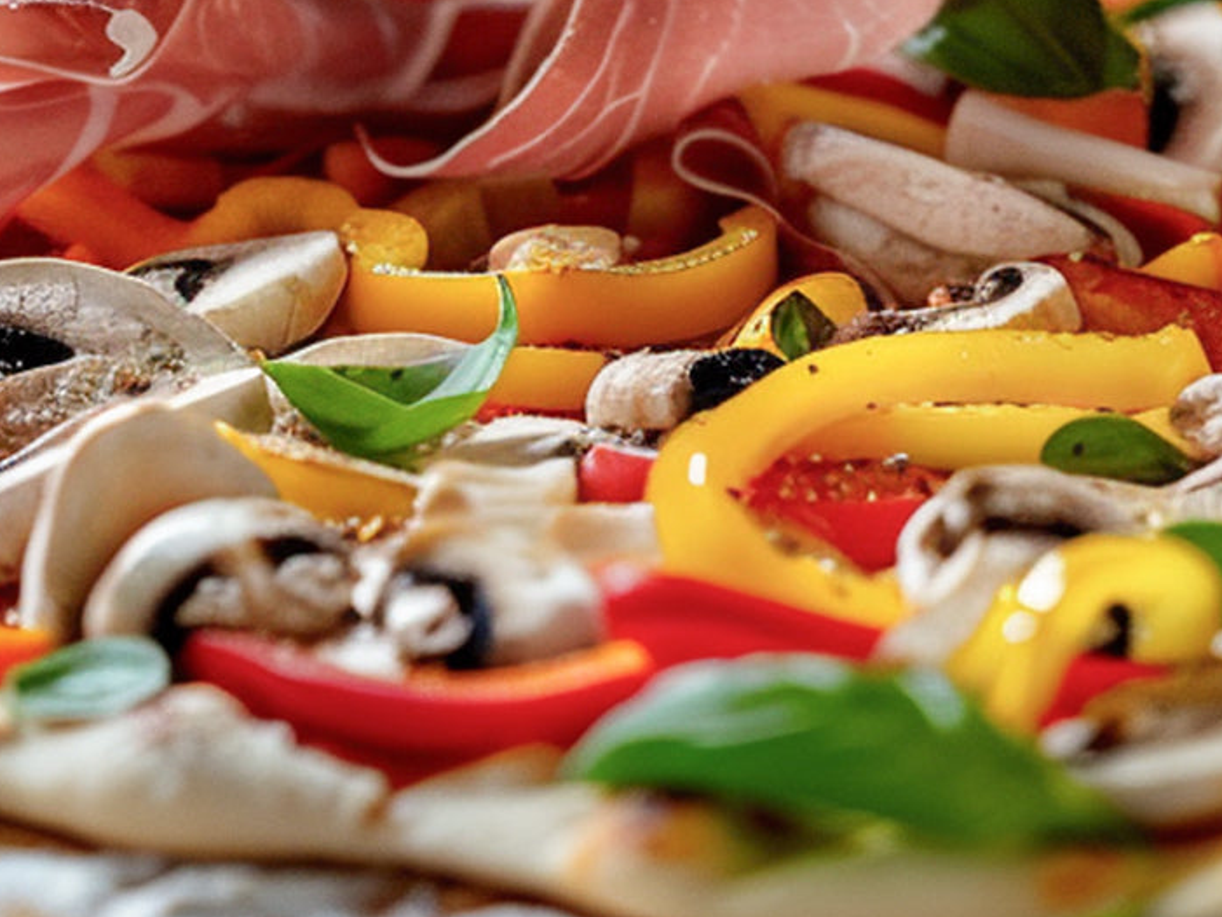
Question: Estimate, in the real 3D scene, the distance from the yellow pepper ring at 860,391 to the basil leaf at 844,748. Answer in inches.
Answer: Around 3.0 in

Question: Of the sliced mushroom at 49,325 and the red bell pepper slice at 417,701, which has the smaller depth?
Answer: The red bell pepper slice

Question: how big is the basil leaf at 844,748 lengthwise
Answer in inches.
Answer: Around 2.1 in

